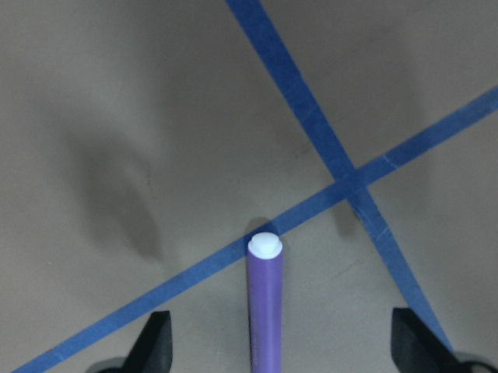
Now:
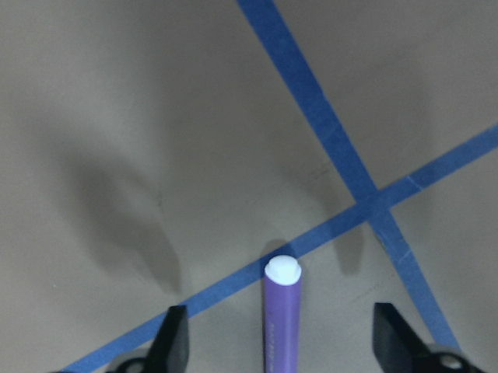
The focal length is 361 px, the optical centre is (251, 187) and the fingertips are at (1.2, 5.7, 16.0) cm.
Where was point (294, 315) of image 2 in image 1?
[277, 291]
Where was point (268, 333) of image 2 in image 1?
[252, 308]
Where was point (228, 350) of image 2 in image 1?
[216, 325]
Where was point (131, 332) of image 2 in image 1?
[124, 307]
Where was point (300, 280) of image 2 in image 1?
[282, 257]
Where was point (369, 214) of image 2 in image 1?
[347, 192]
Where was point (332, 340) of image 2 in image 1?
[316, 315]
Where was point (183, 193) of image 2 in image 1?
[170, 173]
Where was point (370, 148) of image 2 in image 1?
[347, 128]
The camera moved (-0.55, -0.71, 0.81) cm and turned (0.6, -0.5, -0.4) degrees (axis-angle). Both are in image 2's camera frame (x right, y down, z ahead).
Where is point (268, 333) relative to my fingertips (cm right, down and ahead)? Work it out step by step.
Same point in image 1: (252, 308)
Lens distortion: small
Corrected for the turn = (252, 308) rotated by (-0.6, 0.5, 0.4) degrees = (254, 312)
Shift in y = 312 - 333 = -21 px
Pixels from centre = 312 - 187 = 125 px
Depth = (focal length · move down - pixels from centre · move ahead) / shift = (361 · (-0.71) - 125 · 0.81) / (-21) = (-256.31 - 101.25) / (-21) = -357.56 / (-21) = 17.0 cm
Right of the camera = (x - centre x) · depth / focal length = (268 - 251) · 17.0 / 361 = 0.8 cm
Down from the camera = (y - centre y) · depth / focal length = (333 - 187) · 17.0 / 361 = 6.9 cm
Offset = (right, down, depth) - fingertips = (0.8, 6.9, 17.0) - (1.2, 5.7, 16.0) = (-0.4, 1.2, 1.0) cm
Would the fingertips close on that exact spot? maybe
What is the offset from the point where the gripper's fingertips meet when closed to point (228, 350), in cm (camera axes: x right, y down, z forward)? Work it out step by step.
Same point in image 1: (216, 325)
Lens distortion: small
Corrected for the turn = (216, 325) rotated by (-0.6, 0.5, 0.4) degrees = (218, 329)
Shift in y = 329 - 350 = -21 px
Pixels from centre = 329 - 187 = 142 px
Depth = (focal length · move down - pixels from centre · move ahead) / shift = (361 · (-0.71) - 142 · 0.81) / (-21) = (-256.31 - 115.02) / (-21) = -371.33 / (-21) = 17.7 cm
Right of the camera = (x - centre x) · depth / focal length = (228 - 251) · 17.7 / 361 = -1.1 cm
Down from the camera = (y - centre y) · depth / focal length = (350 - 187) · 17.7 / 361 = 8.0 cm
Offset = (right, down, depth) - fingertips = (-1.1, 8.0, 17.7) - (1.2, 5.7, 16.0) = (-2.3, 2.3, 1.7) cm
Would the fingertips close on that exact spot? no
